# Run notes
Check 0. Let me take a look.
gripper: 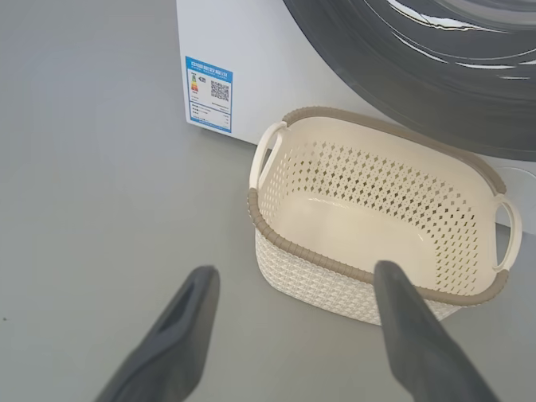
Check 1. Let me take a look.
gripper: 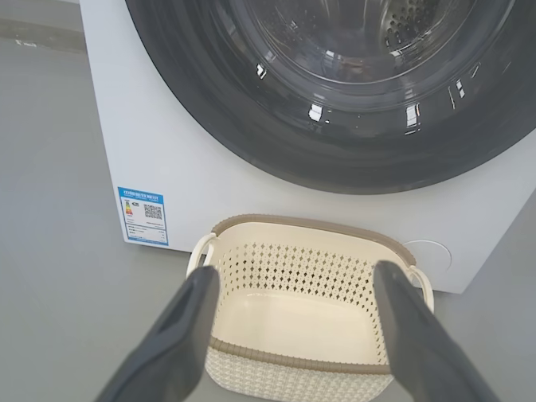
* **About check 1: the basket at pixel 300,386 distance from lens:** 399 millimeters.
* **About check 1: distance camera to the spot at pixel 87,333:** 514 millimeters.
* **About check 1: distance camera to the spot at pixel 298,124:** 431 millimeters.
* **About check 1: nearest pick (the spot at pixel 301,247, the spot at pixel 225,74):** The spot at pixel 225,74.
